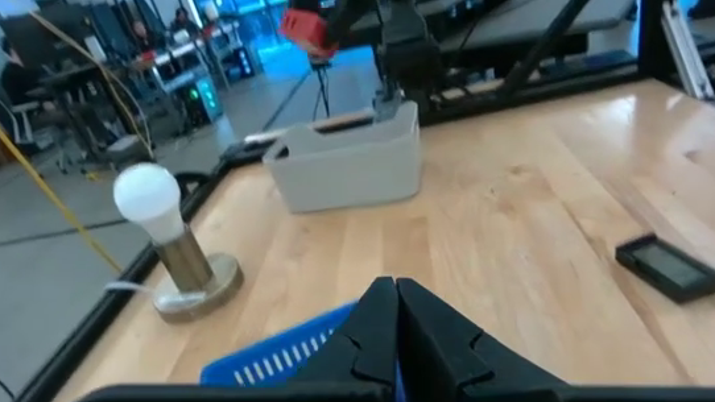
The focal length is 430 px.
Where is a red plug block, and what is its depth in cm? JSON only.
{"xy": [304, 27], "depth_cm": 47.5}
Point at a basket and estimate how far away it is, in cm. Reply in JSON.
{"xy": [263, 364], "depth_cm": 29.7}
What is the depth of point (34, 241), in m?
3.06
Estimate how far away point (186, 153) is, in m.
4.02
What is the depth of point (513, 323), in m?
0.33
